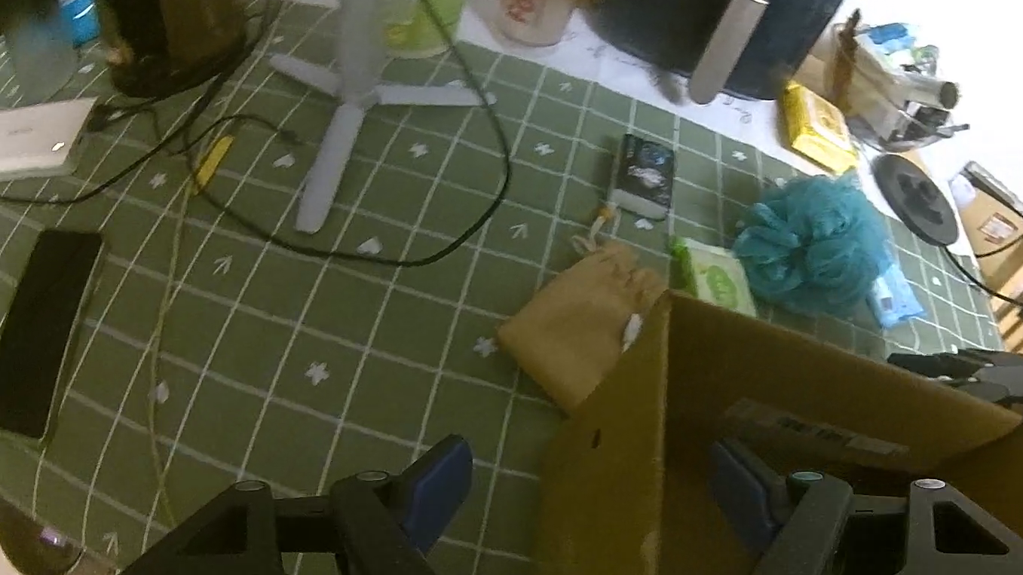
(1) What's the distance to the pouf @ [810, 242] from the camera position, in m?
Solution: 0.421 metres
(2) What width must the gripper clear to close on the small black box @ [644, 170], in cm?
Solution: 5.1 centimetres
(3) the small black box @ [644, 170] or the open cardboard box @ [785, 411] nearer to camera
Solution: the open cardboard box
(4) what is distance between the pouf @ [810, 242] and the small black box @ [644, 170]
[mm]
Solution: 150 millimetres
